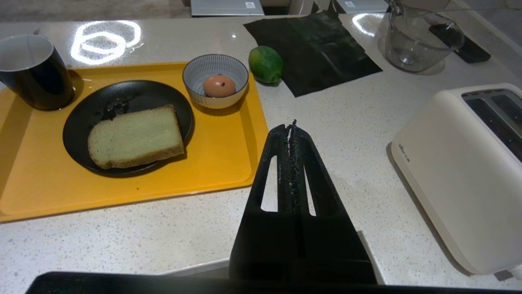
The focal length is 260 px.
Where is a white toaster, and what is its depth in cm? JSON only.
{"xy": [461, 172], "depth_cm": 33.3}
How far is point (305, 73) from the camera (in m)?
0.59
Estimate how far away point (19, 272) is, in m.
0.32
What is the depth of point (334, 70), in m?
0.60
